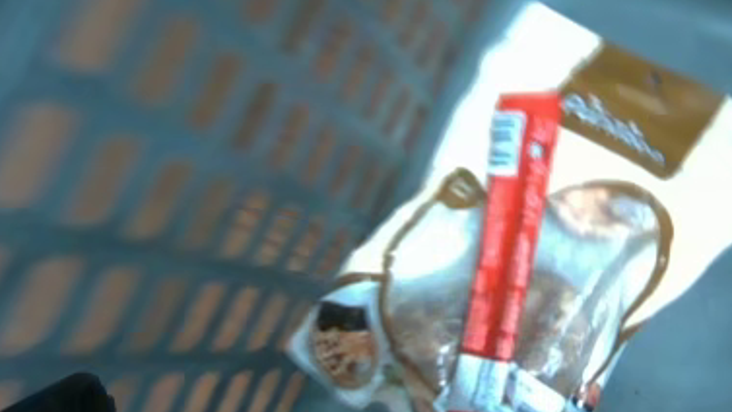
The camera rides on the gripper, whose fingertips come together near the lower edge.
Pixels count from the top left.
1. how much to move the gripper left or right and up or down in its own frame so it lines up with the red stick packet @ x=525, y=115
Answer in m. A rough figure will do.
right by 0.04 m, down by 0.03 m
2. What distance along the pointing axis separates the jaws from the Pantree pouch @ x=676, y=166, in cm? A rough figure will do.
roughly 20 cm
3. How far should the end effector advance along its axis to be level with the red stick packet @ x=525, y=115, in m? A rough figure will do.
roughly 0.22 m
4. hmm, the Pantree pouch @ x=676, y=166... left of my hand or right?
right
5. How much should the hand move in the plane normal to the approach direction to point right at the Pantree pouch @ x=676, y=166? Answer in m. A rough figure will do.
right by 0.11 m, down by 0.05 m
